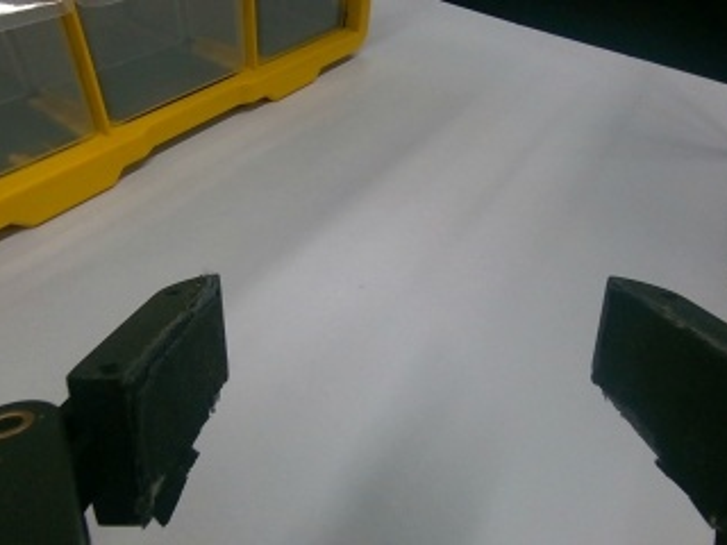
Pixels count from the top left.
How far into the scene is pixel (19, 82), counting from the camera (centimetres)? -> Depth: 23.4 centimetres.
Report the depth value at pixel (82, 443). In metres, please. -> About 0.067 metres.
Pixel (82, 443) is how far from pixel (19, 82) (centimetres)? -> The distance is about 23.8 centimetres.
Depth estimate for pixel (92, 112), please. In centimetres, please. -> Roughly 27.0 centimetres.
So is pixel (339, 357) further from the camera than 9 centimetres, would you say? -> yes
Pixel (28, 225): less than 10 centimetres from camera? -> no
